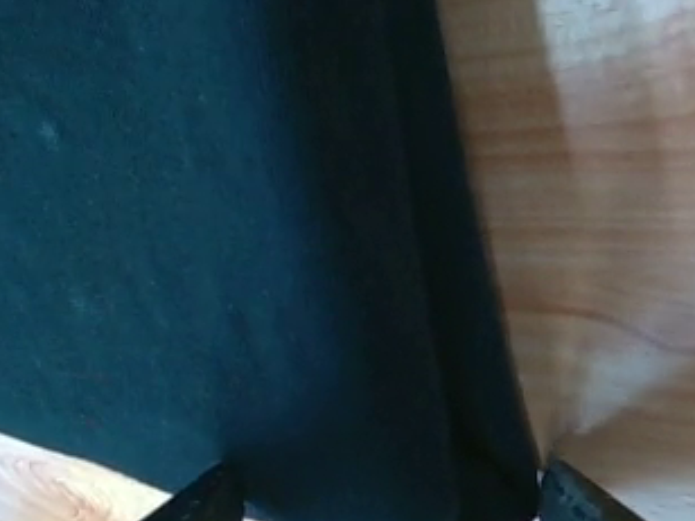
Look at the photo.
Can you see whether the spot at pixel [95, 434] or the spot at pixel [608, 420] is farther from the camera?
spot at pixel [95, 434]

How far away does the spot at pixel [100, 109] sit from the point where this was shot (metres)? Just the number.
0.127

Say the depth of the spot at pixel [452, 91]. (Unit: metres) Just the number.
0.117

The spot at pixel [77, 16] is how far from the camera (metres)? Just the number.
0.123

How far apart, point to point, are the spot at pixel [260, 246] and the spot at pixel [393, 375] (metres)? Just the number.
0.025

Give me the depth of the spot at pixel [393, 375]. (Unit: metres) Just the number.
0.119

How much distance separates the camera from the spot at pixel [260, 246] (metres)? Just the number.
0.118

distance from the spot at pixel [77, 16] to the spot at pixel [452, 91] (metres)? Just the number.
0.051

